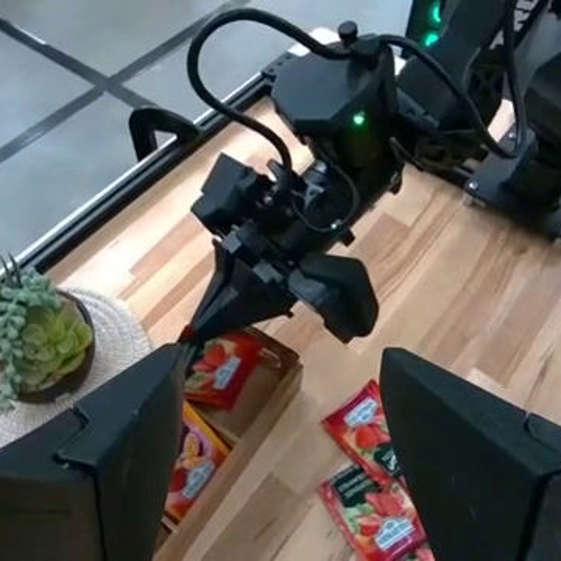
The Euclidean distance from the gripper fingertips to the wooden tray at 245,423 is 0.314 m.
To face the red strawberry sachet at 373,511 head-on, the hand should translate 0.089 m right and 0.248 m down.
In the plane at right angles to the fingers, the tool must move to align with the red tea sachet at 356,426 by 0.083 m right and 0.208 m down.
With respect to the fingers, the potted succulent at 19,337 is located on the left.
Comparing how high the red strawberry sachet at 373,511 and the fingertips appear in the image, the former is lower.
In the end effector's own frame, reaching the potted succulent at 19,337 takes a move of 0.189 m left, 0.118 m down and 0.259 m forward.
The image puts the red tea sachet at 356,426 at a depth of 0.436 m.
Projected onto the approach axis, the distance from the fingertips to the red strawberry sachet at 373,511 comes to 0.216 m.
